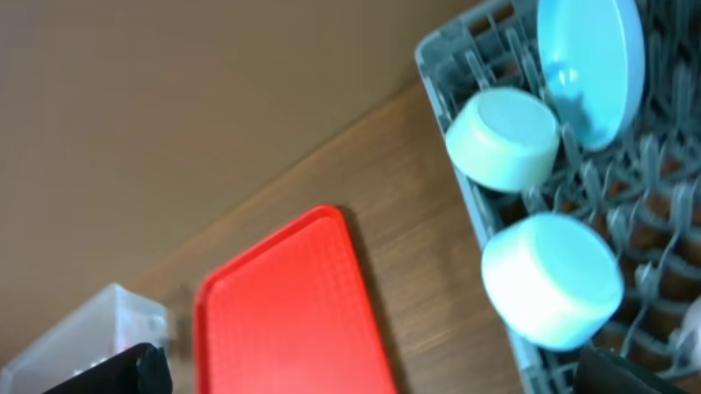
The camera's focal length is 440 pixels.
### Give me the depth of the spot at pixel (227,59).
58.8 centimeters

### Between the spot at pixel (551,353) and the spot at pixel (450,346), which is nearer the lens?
the spot at pixel (551,353)

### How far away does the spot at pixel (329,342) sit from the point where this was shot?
56.6 centimeters

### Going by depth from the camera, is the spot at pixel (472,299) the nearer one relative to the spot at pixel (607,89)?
nope

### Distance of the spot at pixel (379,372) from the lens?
51.0 centimeters

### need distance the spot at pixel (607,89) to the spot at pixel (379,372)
38.4 centimeters

